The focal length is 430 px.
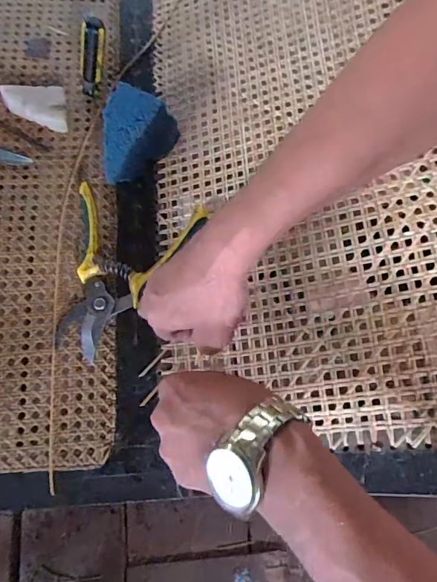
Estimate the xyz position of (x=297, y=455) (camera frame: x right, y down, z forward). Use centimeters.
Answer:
(4.6, 9.7, 25.3)

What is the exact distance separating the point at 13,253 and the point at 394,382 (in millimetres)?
385

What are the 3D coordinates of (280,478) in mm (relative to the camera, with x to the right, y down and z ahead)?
(36, 108, 248)

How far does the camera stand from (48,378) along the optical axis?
1.351ft

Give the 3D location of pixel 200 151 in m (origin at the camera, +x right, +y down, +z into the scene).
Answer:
(-0.020, -0.155, 0.481)

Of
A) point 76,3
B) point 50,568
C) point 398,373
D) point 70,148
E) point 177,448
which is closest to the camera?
point 177,448

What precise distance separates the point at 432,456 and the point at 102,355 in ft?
0.974

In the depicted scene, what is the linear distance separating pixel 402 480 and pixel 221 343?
17.2 centimetres

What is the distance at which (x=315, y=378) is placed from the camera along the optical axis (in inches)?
14.86

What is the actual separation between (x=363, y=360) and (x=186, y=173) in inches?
10.68

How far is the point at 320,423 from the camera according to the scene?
371 mm

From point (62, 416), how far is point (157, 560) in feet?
2.793

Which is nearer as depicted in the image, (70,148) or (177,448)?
(177,448)

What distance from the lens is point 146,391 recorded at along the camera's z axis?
1.372 ft

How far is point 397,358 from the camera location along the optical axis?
13.73 inches

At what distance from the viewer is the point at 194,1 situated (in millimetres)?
550

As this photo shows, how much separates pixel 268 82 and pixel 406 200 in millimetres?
206

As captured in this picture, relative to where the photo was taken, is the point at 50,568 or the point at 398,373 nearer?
the point at 398,373

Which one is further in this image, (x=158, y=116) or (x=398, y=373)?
(x=158, y=116)

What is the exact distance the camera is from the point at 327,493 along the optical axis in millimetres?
236

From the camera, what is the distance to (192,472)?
0.982 feet

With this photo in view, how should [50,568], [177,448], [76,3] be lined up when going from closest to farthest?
[177,448] → [76,3] → [50,568]

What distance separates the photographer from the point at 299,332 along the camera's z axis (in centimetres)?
39.1
